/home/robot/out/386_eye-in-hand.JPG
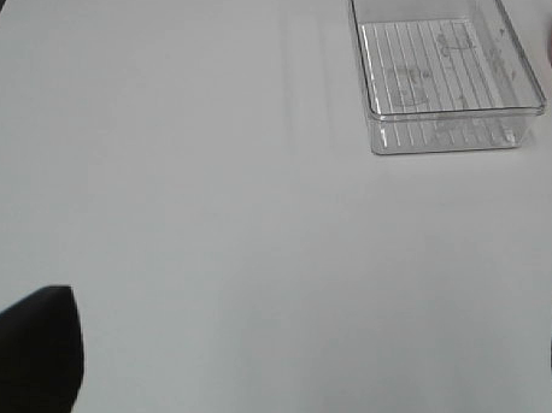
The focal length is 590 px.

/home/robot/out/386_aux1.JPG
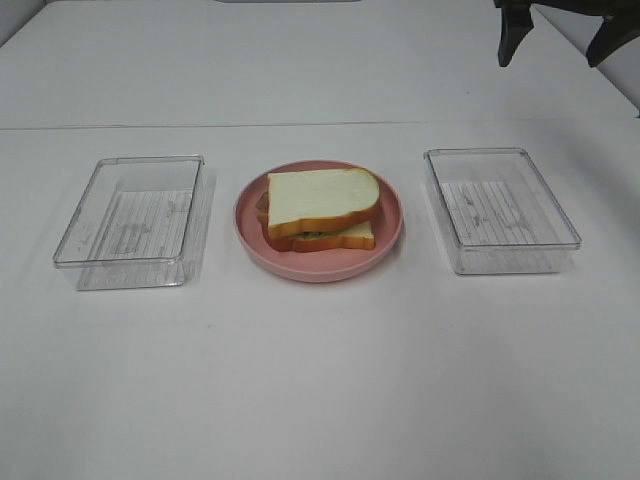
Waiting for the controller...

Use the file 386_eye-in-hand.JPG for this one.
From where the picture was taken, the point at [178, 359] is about 381 millimeters away.
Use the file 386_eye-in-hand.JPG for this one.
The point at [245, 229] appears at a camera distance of 435 millimeters.
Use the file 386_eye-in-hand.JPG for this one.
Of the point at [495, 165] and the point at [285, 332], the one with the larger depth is the point at [495, 165].
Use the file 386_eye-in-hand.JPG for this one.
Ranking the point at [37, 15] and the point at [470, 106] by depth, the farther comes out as the point at [37, 15].
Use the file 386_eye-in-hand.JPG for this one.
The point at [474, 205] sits 437 millimeters from the camera.
